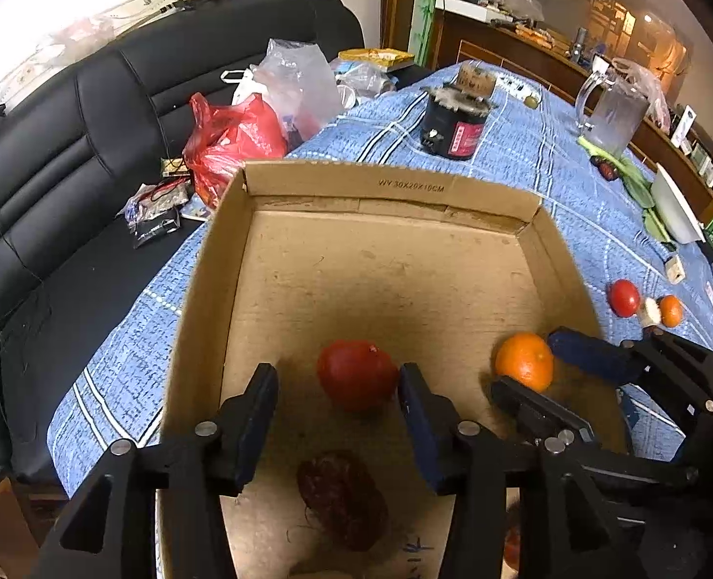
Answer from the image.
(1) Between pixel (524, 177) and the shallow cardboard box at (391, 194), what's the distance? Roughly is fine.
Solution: about 0.17 m
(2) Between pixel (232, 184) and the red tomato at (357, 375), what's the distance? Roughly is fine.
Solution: about 0.11 m
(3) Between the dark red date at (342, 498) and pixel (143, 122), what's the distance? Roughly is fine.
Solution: about 0.91 m
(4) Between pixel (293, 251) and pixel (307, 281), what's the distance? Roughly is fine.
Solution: about 0.02 m
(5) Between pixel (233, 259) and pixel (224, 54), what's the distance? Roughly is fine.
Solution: about 0.89 m
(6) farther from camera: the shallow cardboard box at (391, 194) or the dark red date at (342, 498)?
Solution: the shallow cardboard box
